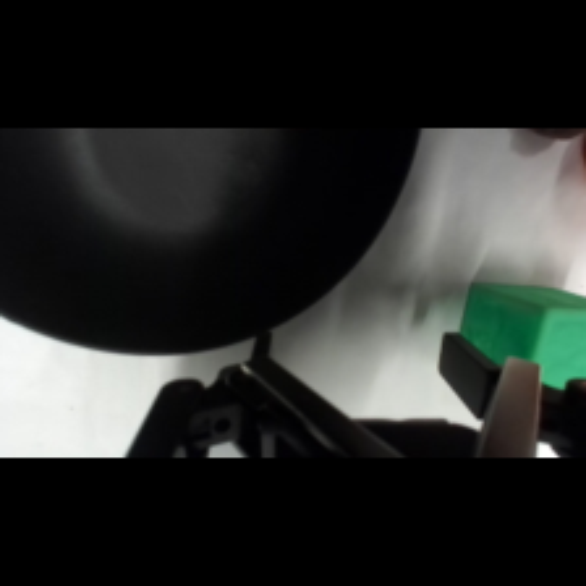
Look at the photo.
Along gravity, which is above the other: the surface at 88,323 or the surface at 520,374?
surface at 520,374

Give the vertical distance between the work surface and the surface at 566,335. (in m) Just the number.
0.053

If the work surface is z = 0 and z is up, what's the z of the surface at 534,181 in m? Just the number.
0.000

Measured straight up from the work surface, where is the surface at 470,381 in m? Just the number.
0.069

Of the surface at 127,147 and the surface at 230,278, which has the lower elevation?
surface at 127,147

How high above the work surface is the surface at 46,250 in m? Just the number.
0.032

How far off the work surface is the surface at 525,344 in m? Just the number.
0.047

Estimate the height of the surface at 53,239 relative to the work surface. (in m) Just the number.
0.026

